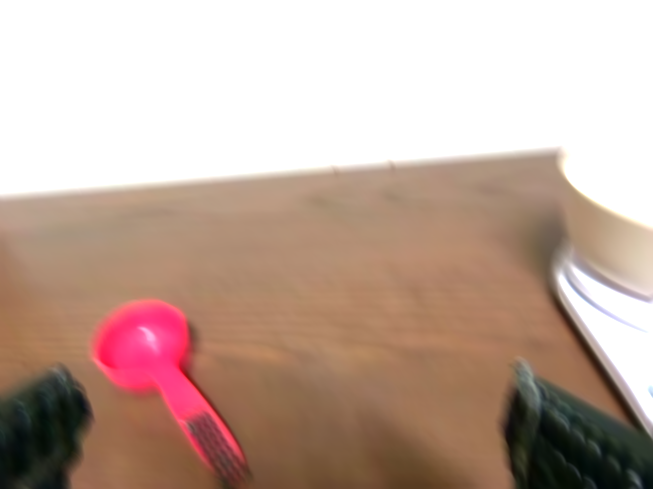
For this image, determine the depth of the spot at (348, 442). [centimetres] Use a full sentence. The spot at (348, 442) appears at a camera distance of 26.4 cm.
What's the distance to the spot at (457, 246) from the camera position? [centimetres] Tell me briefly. The camera depth at the spot at (457, 246) is 43.1 cm.
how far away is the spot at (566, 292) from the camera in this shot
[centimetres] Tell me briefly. The camera depth at the spot at (566, 292) is 33.0 cm.
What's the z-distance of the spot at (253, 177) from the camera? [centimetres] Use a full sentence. In camera coordinates, the spot at (253, 177) has a depth of 61.4 cm.
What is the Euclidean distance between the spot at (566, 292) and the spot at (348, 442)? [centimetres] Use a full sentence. Going straight from the spot at (566, 292) to the spot at (348, 442) covers 19.3 cm.
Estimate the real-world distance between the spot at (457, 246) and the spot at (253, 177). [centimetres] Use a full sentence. distance from the spot at (457, 246) to the spot at (253, 177) is roughly 30.7 cm
